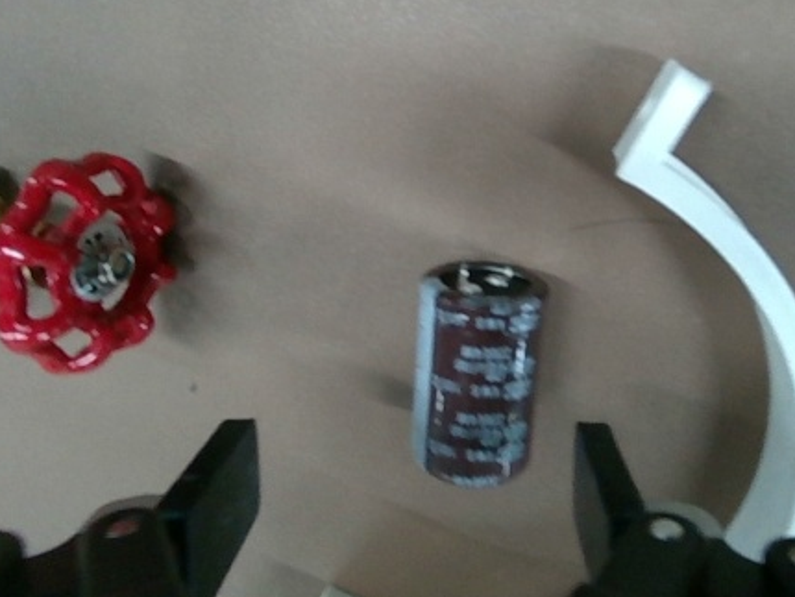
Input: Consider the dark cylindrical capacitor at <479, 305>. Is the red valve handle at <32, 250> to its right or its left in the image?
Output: left
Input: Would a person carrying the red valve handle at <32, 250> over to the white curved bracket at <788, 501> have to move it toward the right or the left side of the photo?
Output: right
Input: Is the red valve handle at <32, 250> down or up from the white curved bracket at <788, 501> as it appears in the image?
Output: up
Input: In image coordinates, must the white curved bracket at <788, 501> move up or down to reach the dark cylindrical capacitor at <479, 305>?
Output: up
